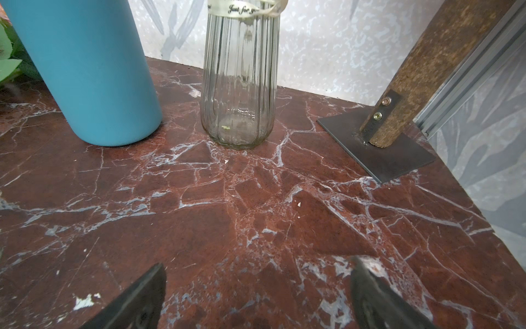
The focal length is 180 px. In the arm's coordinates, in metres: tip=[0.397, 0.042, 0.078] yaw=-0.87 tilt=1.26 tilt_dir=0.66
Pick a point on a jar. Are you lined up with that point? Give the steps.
Jar: at (240, 31)
Going straight down, the gripper lands at: (246, 304)
Offset right in the image ≈ -0.025 m
Offset up in the image ≈ 0.164 m
Image right, in the arm's axes = (cos(yaw), sin(yaw)) = (cos(-0.87), sin(-0.87)) = (0.645, -0.764)
Image up, in the arm's axes = (-sin(yaw), cos(yaw)) = (0.764, 0.645)
Move = offset right × image right + offset up × image up = -0.025 × (0.645, -0.764) + 0.164 × (0.764, 0.645) = (0.109, 0.125) m
Target = tip + move = (0.397, 0.042) + (0.109, 0.125) = (0.506, 0.167) m
Distance to move = √(0.109² + 0.125²) = 0.166 m
Lined up (within 0.02 m)? 0.166 ≥ 0.02, so no
